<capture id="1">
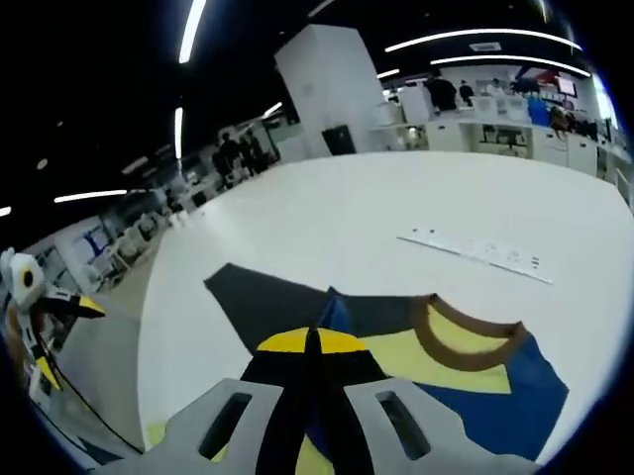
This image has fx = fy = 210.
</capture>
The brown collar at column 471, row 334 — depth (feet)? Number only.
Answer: 0.5
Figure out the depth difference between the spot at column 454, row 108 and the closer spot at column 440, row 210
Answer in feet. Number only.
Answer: 7.7
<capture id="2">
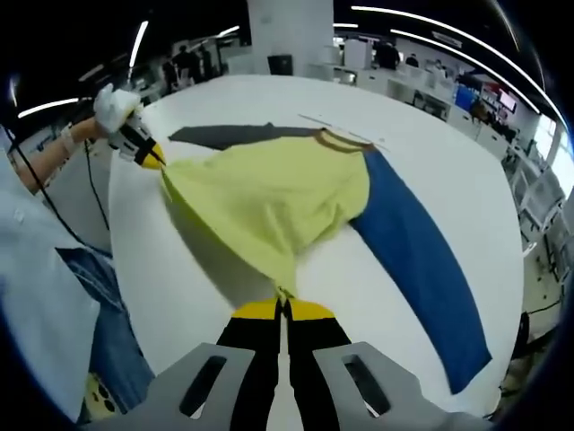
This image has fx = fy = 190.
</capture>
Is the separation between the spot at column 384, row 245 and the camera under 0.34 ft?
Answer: No.
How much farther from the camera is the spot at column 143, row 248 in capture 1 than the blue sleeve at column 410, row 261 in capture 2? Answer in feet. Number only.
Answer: 13.1
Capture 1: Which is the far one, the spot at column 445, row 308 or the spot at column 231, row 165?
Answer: spot at column 231, row 165
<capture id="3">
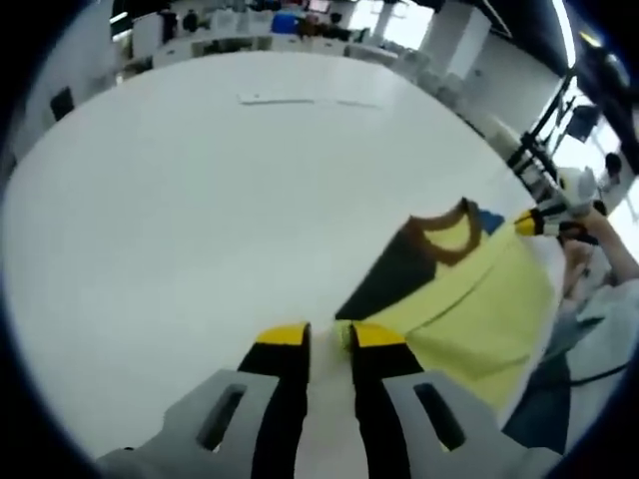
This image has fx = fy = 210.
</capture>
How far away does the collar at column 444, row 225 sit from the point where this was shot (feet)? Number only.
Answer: 0.7
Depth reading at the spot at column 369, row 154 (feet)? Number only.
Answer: 0.9
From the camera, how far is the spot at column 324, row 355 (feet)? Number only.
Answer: 0.4
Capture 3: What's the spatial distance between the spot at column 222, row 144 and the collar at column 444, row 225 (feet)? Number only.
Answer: 0.9
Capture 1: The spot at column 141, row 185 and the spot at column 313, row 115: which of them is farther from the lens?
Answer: spot at column 141, row 185
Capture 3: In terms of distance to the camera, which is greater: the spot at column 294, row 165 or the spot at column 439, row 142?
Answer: spot at column 439, row 142
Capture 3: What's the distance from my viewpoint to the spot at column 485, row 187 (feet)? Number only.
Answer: 1.1
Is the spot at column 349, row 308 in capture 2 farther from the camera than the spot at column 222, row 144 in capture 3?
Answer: No.
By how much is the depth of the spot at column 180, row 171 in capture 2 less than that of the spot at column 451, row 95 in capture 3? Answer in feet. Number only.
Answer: 6.5
